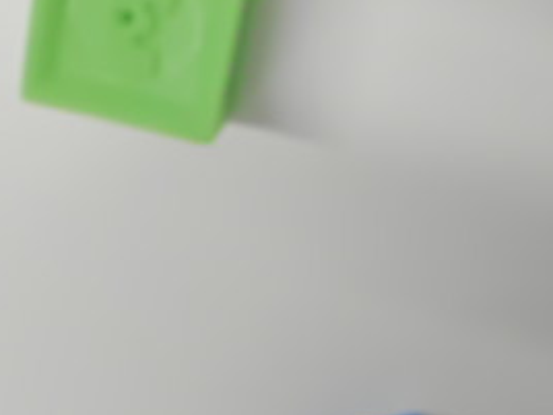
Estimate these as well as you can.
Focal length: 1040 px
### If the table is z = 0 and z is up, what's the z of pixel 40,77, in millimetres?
Around 50 mm

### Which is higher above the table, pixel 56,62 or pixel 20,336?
Pixel 56,62

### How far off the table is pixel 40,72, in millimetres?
Around 50 mm

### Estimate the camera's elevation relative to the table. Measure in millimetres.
Around 344 mm

